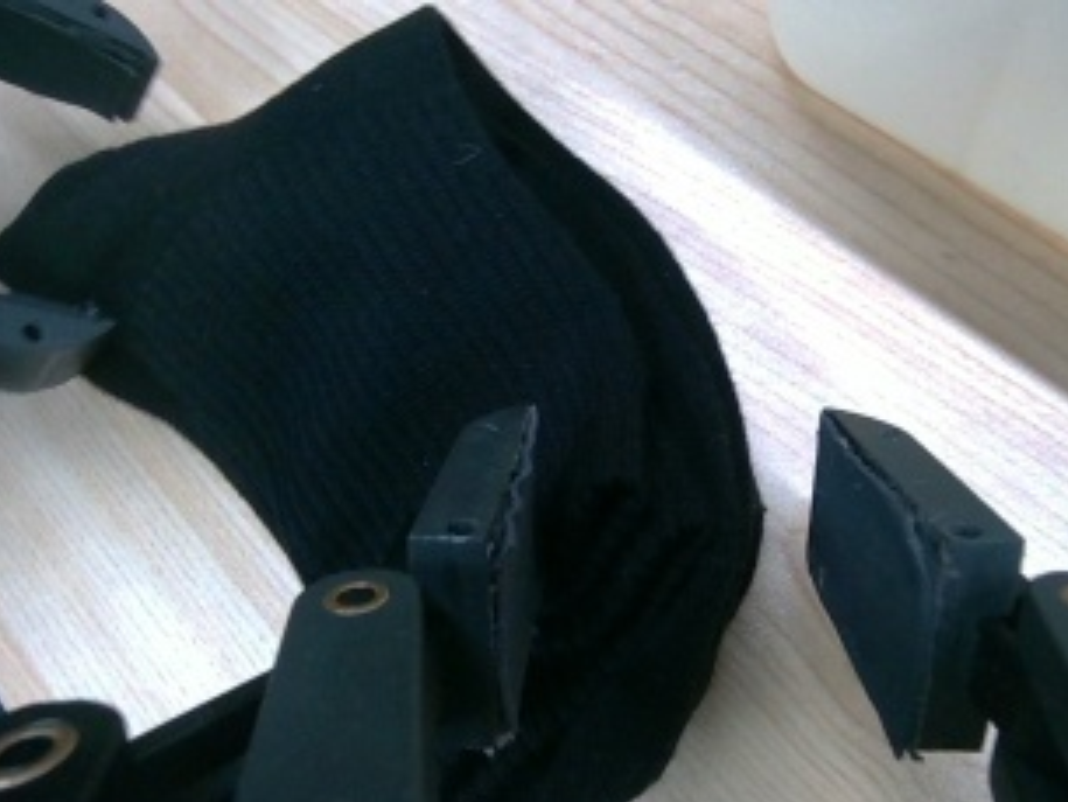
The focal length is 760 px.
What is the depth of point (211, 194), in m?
0.113
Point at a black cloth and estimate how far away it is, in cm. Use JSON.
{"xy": [372, 271], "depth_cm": 10.6}
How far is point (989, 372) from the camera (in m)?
0.133
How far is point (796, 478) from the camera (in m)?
0.135
